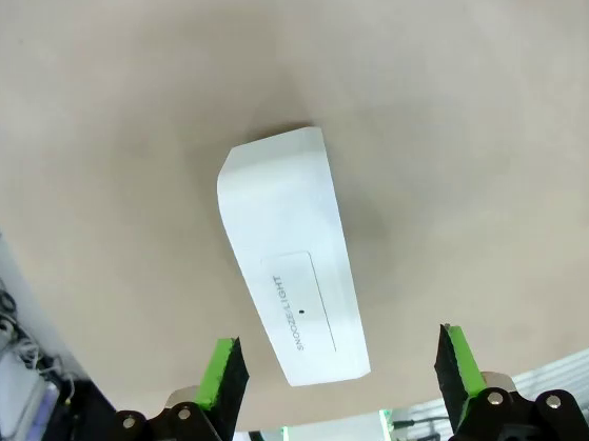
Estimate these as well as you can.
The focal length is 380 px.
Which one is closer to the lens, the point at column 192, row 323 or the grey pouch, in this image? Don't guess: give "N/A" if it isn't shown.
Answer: N/A
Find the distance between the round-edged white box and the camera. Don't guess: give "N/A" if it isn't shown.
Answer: 15.9 centimetres
